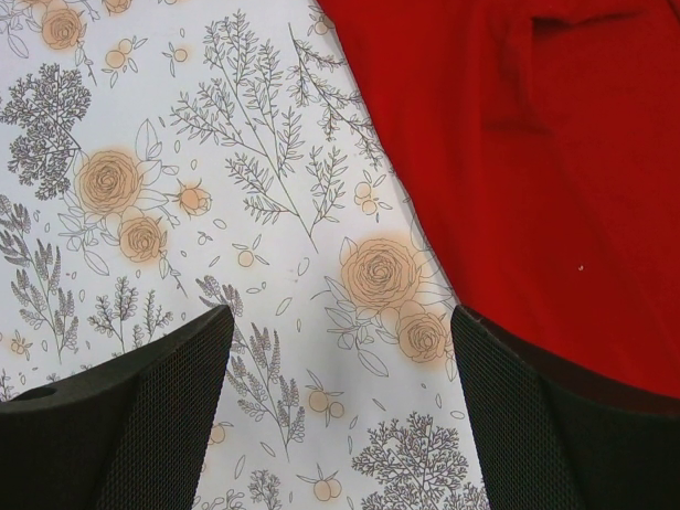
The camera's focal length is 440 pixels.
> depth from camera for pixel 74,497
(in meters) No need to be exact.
0.07
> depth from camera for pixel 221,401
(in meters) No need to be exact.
0.24
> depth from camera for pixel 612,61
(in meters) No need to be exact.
0.23
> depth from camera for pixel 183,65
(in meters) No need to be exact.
0.26
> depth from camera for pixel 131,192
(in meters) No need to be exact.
0.26
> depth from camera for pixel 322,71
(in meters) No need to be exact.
0.25
